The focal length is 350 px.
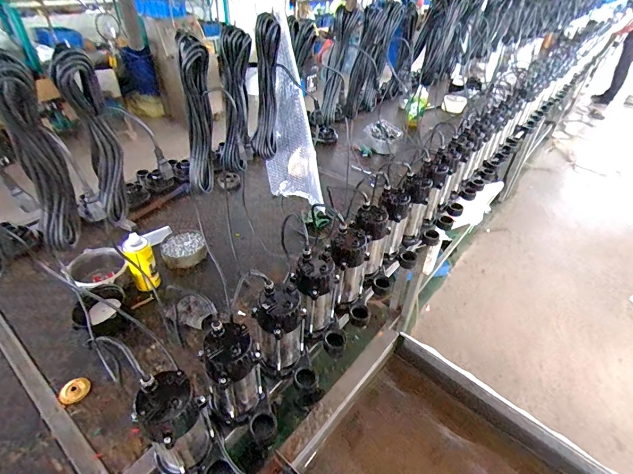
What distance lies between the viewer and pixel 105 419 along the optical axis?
0.72m

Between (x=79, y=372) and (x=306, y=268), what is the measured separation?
573 millimetres

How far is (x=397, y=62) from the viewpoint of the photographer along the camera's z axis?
136.7cm

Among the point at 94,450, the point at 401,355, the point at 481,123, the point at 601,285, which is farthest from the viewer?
the point at 601,285

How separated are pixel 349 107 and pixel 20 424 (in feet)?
4.13

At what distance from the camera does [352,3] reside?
1.00 meters

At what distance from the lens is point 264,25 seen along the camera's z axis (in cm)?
83.0

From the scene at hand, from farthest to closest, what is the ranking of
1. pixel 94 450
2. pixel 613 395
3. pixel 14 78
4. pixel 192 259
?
pixel 613 395 > pixel 192 259 > pixel 94 450 > pixel 14 78

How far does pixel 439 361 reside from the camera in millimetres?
898

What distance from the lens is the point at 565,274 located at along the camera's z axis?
7.506 feet

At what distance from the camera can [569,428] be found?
58.77 inches

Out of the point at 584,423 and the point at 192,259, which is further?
the point at 584,423

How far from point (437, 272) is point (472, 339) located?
1.429 ft

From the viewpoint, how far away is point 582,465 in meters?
0.72

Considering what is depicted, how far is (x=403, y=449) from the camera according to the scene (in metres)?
0.82

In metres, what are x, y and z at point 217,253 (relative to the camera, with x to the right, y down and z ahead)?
(-0.346, 0.058, 1.215)

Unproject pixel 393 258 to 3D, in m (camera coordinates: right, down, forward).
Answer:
(0.247, 0.069, 1.112)

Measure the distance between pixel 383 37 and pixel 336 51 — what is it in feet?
0.70

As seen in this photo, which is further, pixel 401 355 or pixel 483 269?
pixel 483 269

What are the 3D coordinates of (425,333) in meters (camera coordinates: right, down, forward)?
(0.586, 0.521, 1.869)

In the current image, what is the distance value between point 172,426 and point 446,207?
116.2cm

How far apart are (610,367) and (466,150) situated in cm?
143.4
